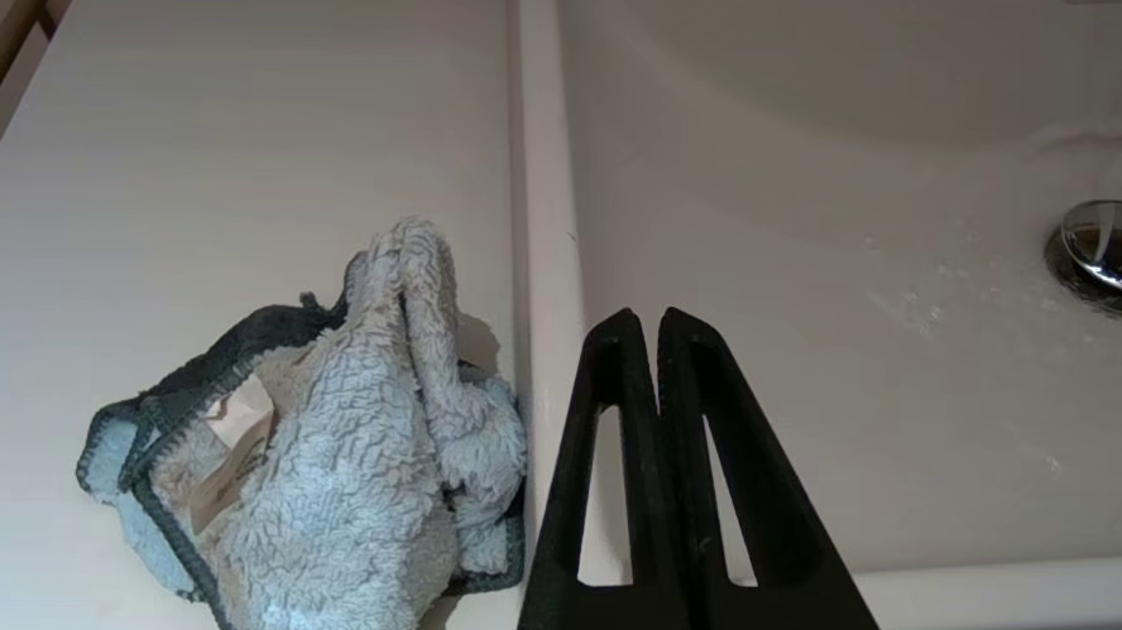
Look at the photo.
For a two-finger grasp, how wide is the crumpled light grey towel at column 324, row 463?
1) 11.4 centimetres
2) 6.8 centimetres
1)
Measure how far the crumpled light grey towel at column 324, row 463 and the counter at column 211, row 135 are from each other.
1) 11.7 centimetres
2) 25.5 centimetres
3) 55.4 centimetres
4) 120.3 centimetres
2)
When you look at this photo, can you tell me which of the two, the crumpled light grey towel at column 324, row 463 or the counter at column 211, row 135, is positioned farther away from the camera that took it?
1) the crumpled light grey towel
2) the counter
2)
